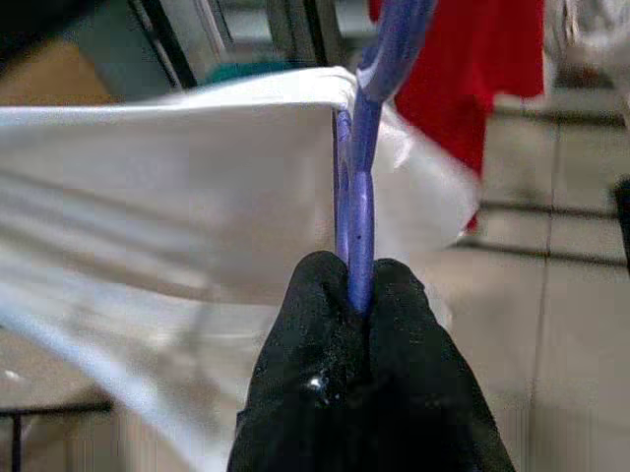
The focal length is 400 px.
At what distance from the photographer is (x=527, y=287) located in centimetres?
89.4

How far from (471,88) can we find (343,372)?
0.598m

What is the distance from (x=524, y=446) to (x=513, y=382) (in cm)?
11.6

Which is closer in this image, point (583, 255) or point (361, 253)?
point (361, 253)

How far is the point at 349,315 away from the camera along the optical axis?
0.069 metres

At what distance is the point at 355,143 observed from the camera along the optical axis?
0.081 meters

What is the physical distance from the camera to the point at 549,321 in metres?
0.841

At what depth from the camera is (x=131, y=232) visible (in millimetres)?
200

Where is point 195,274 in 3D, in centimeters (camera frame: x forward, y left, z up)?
(21.1, 6.2, -2.3)

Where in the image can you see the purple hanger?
(358, 177)

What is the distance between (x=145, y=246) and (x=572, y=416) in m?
0.872

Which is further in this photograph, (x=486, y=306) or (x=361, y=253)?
(x=486, y=306)

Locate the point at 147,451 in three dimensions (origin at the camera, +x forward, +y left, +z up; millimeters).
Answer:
(878, 367, -490)

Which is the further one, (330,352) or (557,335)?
(557,335)

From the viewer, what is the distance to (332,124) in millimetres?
138

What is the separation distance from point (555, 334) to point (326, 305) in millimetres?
934

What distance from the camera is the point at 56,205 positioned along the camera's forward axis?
192 millimetres

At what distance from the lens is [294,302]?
0.072 meters
